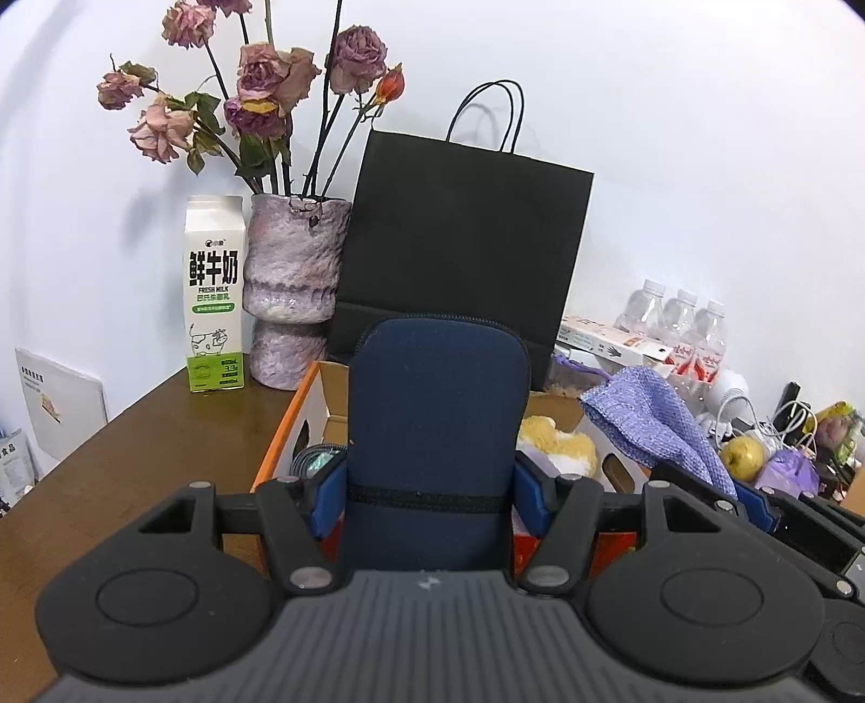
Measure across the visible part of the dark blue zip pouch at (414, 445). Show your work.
True size ≈ 5.8 cm
Opposite edges: (349, 441), (514, 452)
Size in pixels = √((514 - 349)² + (452 - 441)²) = 165 px
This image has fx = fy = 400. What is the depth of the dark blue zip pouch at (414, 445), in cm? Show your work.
Distance from the camera = focal length · true size / size in pixels = 400 · 5.8 / 165 = 14.1 cm
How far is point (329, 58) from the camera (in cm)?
28.8
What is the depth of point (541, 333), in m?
0.436
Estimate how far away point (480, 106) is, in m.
0.458
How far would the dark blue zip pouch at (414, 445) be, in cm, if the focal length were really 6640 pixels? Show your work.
Distance from the camera = focal length · true size / size in pixels = 6640 · 5.8 / 165 = 233.4 cm
